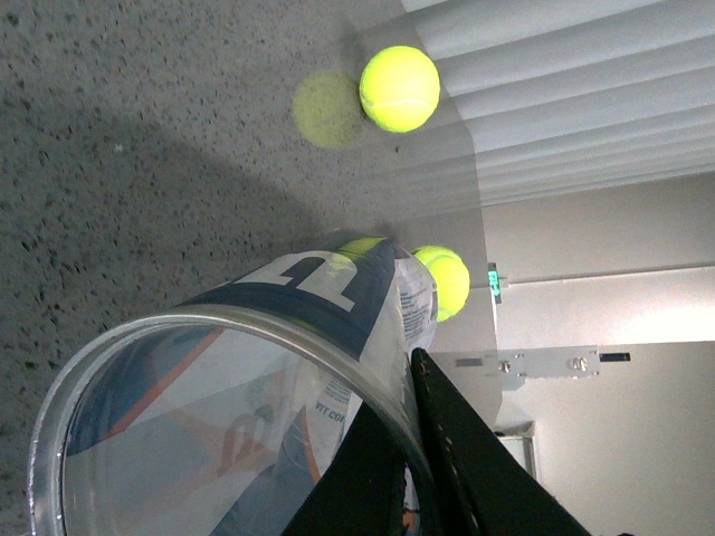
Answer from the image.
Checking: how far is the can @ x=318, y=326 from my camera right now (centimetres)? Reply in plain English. I'd say 7.6 centimetres.
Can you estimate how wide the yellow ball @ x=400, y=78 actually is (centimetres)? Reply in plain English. Looks like 6.4 centimetres.
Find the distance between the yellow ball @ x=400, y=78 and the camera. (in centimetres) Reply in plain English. Maybe 34.6 centimetres.
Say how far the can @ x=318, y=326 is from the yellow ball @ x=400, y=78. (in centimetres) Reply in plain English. Roughly 31.7 centimetres in a straight line.
